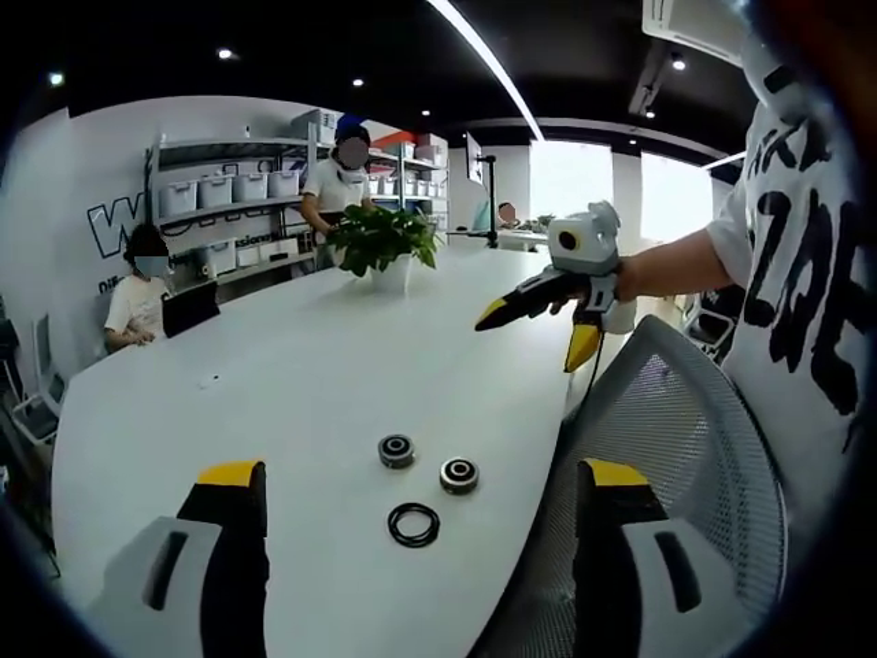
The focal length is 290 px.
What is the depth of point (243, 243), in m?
2.322
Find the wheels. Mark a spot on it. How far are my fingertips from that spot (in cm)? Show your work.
Where the fingertips would meet: pixel (441, 469), depth ≈ 11.6 cm
Wheels: pixel (398, 450), depth ≈ 30.6 cm
Forward = object depth - fingertip depth = 30.6 - 11.6 = 19.0 cm
Right of the fingertips ≈ -4.3 cm
Down from the fingertips ≈ 7.2 cm
Distance = √(forward² + right² + down²) = √(19.0² + (-4.3)² + 7.2²) = 20.8 cm
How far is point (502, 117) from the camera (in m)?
3.755
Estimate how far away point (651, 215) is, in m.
3.808
